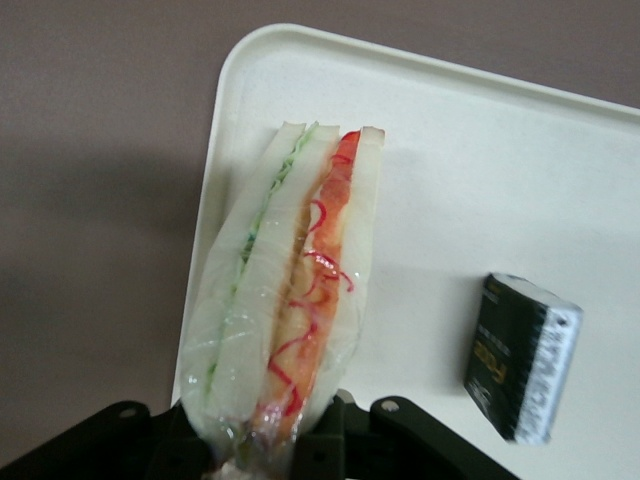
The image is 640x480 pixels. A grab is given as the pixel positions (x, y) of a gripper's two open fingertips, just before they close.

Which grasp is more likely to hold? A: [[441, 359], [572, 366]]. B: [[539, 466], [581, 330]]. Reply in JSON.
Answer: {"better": "A", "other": "misses"}

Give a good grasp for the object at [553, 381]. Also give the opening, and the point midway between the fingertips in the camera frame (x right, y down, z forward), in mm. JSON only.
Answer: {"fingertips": [[466, 412], [554, 281]], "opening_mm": 86, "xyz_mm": [102, 57, 210]}

